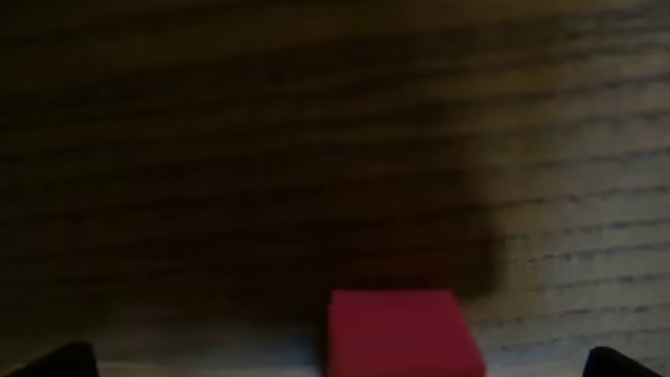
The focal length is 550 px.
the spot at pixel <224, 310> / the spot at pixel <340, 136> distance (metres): 0.045
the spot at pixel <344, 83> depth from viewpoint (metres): 0.105
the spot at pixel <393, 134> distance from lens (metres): 0.108
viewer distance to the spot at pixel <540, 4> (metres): 0.103
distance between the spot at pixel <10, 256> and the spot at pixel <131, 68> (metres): 0.047
